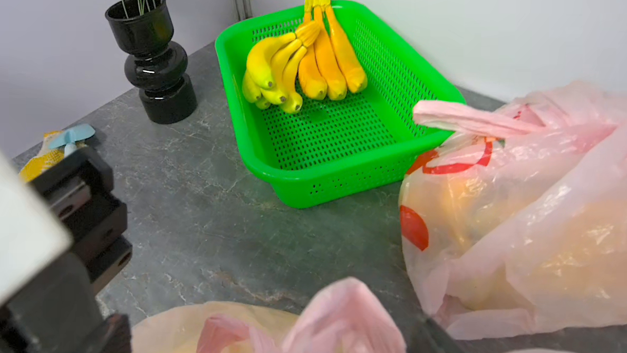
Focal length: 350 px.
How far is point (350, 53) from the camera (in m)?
0.594
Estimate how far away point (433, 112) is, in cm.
34.0
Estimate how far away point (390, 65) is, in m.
0.525
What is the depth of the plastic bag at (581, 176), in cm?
27.2
